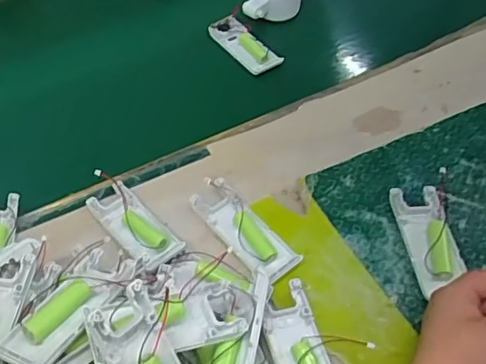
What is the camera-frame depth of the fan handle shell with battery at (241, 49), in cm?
67.0
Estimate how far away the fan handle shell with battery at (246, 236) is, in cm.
47.0
